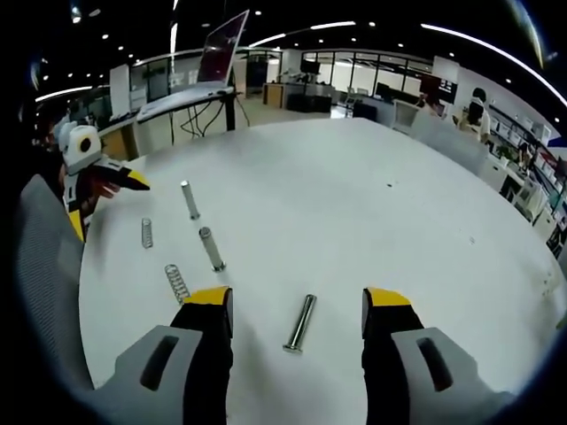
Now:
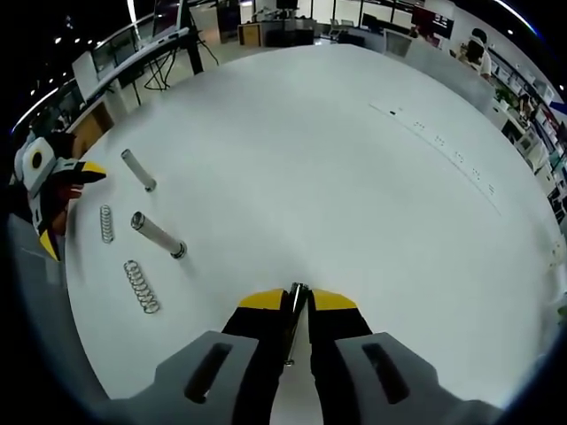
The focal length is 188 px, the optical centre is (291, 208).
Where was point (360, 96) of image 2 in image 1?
[365, 171]
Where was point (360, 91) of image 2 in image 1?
[366, 167]
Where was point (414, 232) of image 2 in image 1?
[396, 273]
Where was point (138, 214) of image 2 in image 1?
[206, 229]
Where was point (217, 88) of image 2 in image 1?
[251, 149]
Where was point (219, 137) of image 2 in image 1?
[254, 192]
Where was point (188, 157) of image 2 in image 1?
[229, 201]
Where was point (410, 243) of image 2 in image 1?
[392, 280]
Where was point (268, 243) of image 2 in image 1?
[290, 271]
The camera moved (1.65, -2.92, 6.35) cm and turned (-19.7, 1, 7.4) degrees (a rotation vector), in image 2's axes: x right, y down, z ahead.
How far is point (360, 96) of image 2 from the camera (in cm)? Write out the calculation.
Match in image 1: (365, 171)
Lens distortion: too large to triangulate
Depth ≈ 27.6 cm
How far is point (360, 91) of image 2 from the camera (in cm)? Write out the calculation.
Match in image 1: (366, 167)
Lens distortion: too large to triangulate
Depth ≈ 28.7 cm
